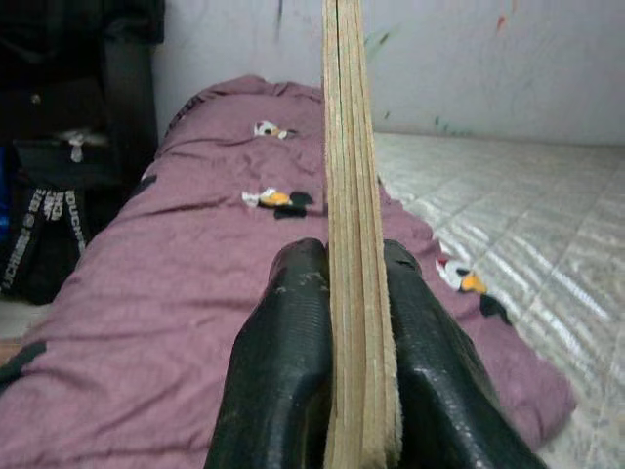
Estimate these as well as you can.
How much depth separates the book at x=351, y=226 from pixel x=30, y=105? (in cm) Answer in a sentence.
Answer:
The gap is 81.0 cm.
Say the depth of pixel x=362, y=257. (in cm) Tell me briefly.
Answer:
7.0 cm or so.
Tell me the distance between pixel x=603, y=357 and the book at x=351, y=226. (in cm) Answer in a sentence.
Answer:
I get 47.5 cm.
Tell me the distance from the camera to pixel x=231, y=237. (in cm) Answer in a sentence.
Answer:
The depth is 55.3 cm.
